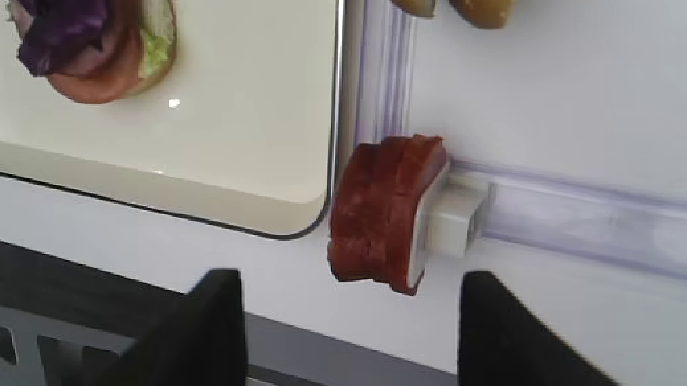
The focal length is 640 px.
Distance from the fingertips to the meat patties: 12.8 centimeters.
